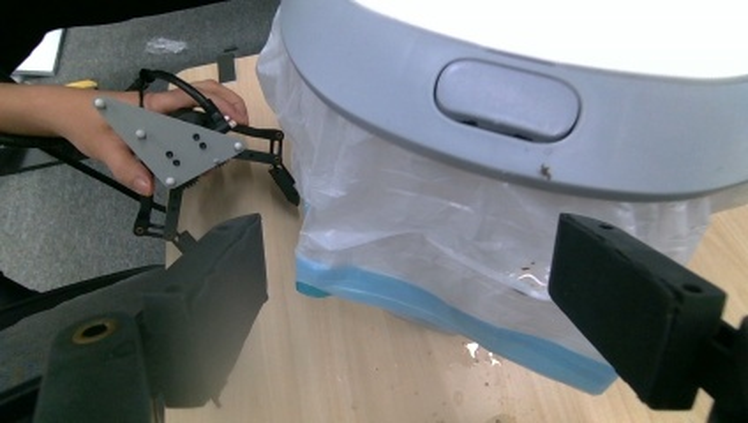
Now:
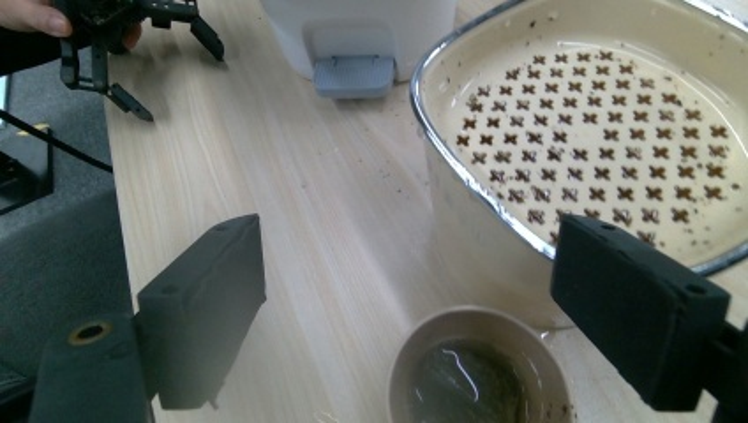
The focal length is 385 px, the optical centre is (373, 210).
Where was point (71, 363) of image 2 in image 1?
on the gripper
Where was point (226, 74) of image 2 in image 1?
[294, 222]
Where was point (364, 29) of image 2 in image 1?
hidden
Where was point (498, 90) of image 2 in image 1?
out of view
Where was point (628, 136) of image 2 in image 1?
out of view
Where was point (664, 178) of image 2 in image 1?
out of view
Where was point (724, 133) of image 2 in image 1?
out of view
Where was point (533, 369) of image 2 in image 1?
out of view
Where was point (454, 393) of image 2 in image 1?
out of view
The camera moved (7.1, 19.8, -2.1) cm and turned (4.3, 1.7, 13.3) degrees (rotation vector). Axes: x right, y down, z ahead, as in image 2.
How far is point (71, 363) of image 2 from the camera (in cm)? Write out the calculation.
Match in image 1: it moves with the camera, so can't triangulate
Estimated depth: about 5.5 cm
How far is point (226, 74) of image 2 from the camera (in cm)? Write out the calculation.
Match in image 1: (294, 222)
Lens distortion: small
With the camera's turn undone = (294, 222) rotated by (-4.3, -1.7, -13.3) degrees = (290, 270)
Parallax in y = 270 - 74 = 196 px
Pixels from centre = 270 - 210 = 60 px
Depth = (focal length * move down - pixels from centre * move ahead) / parallax = (385 * 19.8 - 60 * (-2.1)) / 196 = (7623 - (-126)) / 196 = 7749 / 196 = 39.5 cm
